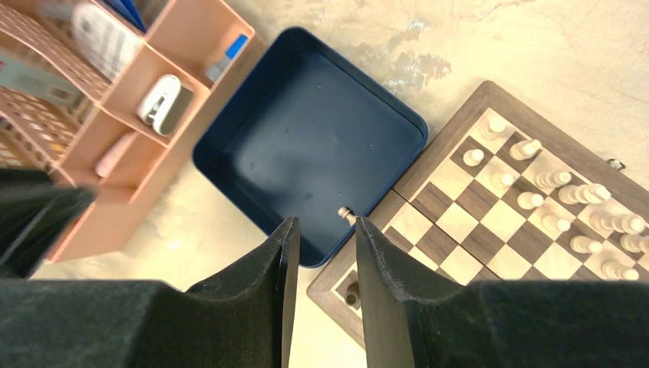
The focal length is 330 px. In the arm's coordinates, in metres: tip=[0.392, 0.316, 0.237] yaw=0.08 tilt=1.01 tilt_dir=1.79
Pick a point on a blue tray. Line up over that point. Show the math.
Blue tray: pixel (311, 142)
Going straight down, the gripper lands at: (374, 221)
Offset right in the picture ≈ -0.069 m
Offset up in the picture ≈ 0.091 m
Picture right, in the arm's axes = (cos(yaw), sin(yaw)) = (cos(0.08), sin(0.08)) = (0.997, 0.080)
Picture up, in the arm's axes = (-sin(yaw), cos(yaw)) = (-0.080, 0.997)
Move = offset right × picture right + offset up × picture up = -0.069 × (0.997, 0.080) + 0.091 × (-0.080, 0.997) = (-0.076, 0.085) m
New position = tip + move = (0.392, 0.316) + (-0.076, 0.085) = (0.316, 0.401) m
Length of the move = √((-0.076)² + 0.085²) = 0.114 m
Already lined up (within 0.02 m)? 0.114 ≥ 0.02, so no
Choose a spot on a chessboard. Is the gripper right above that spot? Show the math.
Chessboard: pixel (456, 214)
Going straight down, the gripper lands at: (374, 221)
Offset right in the picture ≈ 0.083 m
Offset up in the picture ≈ 0.006 m
Picture right, in the arm's axes = (cos(yaw), sin(yaw)) = (cos(0.08), sin(0.08)) = (0.997, 0.080)
Picture up, in the arm's axes = (-sin(yaw), cos(yaw)) = (-0.080, 0.997)
Move = offset right × picture right + offset up × picture up = 0.083 × (0.997, 0.080) + 0.006 × (-0.080, 0.997) = (0.082, 0.013) m
New position = tip + move = (0.392, 0.316) + (0.082, 0.013) = (0.474, 0.329) m
Length of the move = √(0.082² + 0.013²) = 0.083 m
Lined up (within 0.02 m)? 0.083 ≥ 0.02, so no
